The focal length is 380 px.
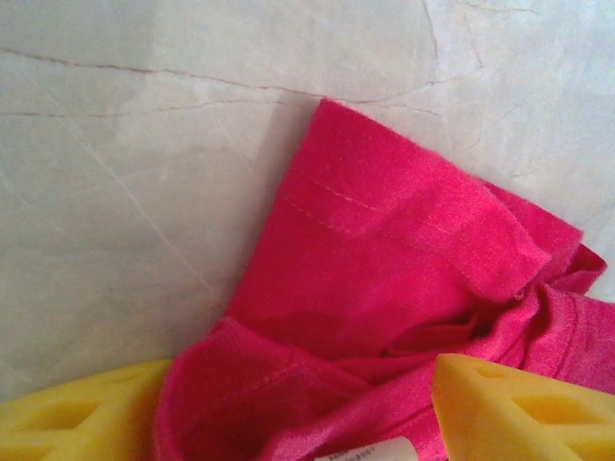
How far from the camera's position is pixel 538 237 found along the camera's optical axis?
15.0 centimetres

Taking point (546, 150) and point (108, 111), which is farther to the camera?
point (546, 150)

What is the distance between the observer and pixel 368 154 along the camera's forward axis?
0.285 ft

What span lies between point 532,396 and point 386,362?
5.0cm

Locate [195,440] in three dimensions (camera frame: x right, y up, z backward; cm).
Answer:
(-2.5, -4.9, -8.8)

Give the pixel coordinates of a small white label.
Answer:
(365,451)

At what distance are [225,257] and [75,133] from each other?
1.49 inches

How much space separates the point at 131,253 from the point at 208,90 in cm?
3.4

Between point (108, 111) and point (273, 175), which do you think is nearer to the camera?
point (108, 111)

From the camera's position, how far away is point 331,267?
0.324 ft

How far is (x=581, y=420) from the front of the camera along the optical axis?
65 millimetres

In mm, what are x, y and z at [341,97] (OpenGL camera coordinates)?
(9, 30, -84)

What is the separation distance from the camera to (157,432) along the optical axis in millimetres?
76

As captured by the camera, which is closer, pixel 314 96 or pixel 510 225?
pixel 314 96

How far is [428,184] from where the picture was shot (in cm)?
10.3

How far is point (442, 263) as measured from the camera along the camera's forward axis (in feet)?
0.395

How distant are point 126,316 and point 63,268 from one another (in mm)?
16

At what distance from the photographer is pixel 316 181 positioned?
85 millimetres
